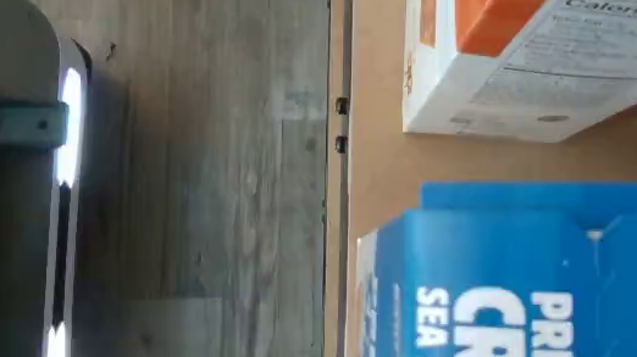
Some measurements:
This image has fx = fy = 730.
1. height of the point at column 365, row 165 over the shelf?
0 cm
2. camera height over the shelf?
32 cm
